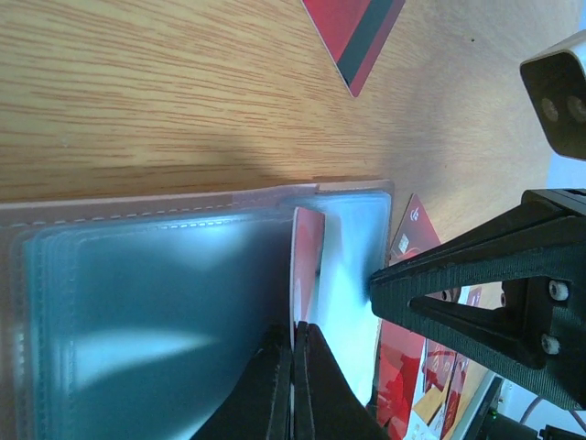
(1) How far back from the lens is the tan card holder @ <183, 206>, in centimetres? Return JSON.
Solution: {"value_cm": 8.5}
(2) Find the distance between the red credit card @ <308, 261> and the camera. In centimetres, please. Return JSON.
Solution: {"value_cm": 11.1}
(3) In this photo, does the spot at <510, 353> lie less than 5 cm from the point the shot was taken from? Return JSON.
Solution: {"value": false}
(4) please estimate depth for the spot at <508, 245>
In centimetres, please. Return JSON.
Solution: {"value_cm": 12.6}
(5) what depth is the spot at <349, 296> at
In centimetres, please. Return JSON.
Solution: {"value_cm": 14.0}
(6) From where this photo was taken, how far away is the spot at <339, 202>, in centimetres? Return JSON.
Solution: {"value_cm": 13.1}
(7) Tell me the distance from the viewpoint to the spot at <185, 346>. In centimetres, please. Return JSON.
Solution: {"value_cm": 8.4}
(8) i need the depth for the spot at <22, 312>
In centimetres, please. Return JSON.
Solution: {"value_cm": 6.0}
